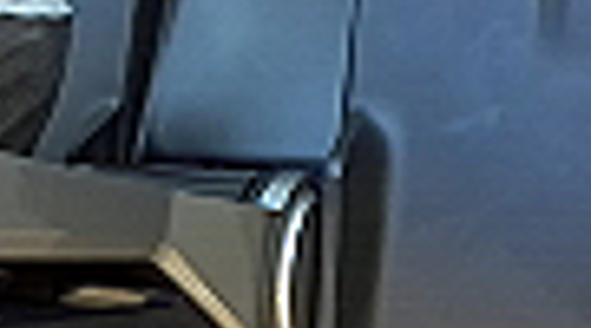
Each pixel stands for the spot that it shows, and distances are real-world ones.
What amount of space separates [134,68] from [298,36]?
0.154m

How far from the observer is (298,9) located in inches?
19.26

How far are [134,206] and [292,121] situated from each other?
222 millimetres

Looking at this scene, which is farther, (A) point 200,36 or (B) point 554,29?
(A) point 200,36

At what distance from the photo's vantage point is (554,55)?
388 mm

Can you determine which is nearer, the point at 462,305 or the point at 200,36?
the point at 462,305

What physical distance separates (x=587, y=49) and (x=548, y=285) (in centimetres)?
15.7

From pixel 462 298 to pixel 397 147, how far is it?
11.0 centimetres

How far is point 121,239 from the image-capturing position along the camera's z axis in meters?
0.263

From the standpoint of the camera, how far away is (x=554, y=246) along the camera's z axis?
0.367 meters

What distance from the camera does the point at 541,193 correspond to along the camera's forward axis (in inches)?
14.78

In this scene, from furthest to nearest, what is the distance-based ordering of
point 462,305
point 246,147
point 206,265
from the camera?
1. point 246,147
2. point 462,305
3. point 206,265

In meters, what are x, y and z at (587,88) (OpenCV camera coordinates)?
(0.190, -0.049, 0.378)

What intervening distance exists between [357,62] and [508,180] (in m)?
0.136

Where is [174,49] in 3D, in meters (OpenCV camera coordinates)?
(-0.106, -0.100, 0.531)

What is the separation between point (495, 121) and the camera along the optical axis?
15.45 inches

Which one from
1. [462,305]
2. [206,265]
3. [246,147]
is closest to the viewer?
[206,265]

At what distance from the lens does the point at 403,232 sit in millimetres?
392

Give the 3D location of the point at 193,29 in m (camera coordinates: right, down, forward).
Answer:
(-0.088, -0.117, 0.527)

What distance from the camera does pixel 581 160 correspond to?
1.222 ft

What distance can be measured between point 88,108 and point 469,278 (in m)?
0.335

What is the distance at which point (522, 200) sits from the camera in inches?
14.88

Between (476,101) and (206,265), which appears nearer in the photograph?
(206,265)
